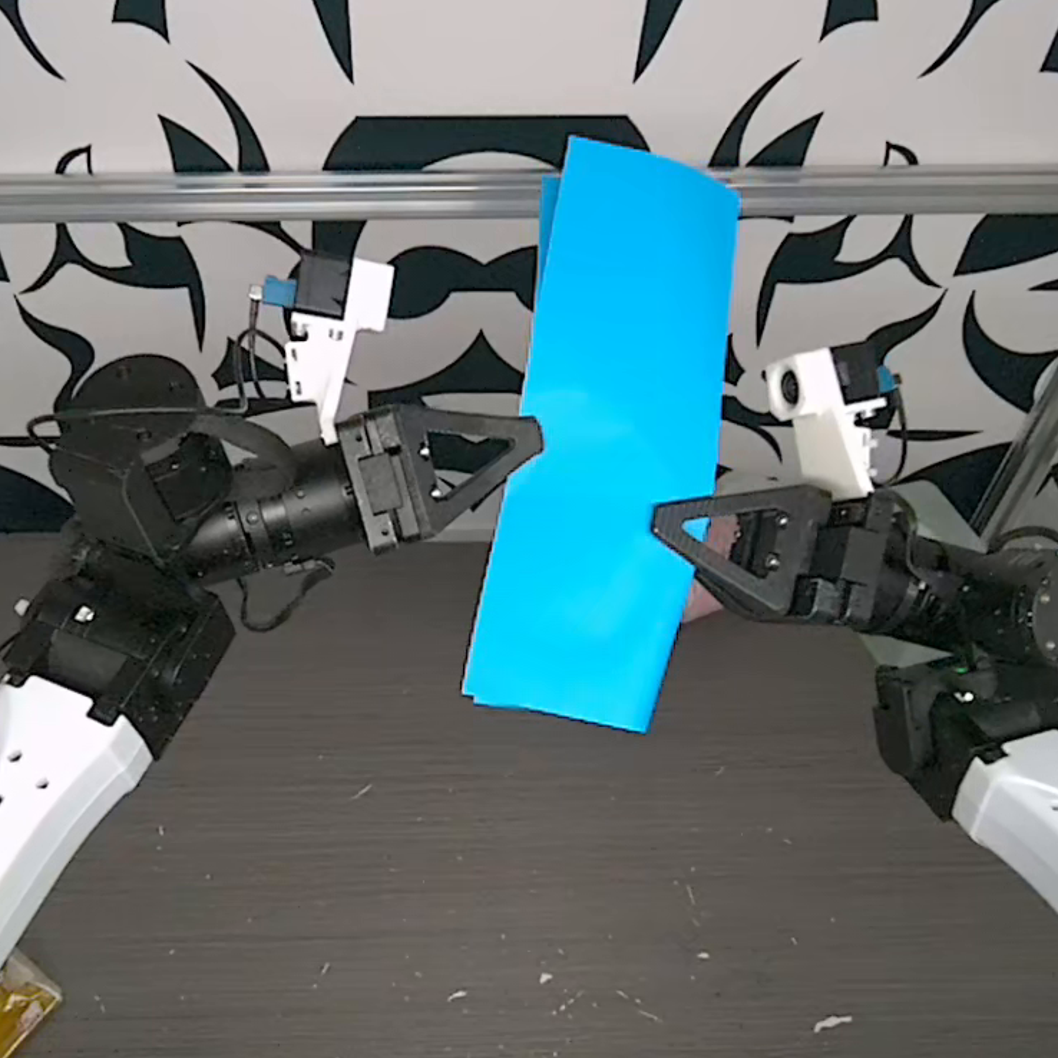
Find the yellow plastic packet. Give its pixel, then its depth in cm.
(12, 1008), 87.8 cm
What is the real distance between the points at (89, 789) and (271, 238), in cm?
67.7
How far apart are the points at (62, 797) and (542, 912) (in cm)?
57.6
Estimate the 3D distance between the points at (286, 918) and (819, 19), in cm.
84.9
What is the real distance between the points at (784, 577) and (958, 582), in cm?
9.7
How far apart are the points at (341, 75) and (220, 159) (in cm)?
12.8
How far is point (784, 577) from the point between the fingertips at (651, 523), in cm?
7.1
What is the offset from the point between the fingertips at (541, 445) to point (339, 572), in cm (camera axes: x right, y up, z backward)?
-10.5, -6.5, -1.4
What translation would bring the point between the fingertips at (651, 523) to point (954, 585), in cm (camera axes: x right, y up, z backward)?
15.7, -3.0, -1.0
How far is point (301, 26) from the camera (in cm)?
84.4
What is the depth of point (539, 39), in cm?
85.6
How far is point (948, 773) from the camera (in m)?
0.571
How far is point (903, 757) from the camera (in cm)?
58.4
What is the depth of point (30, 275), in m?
1.016
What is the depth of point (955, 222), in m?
0.987
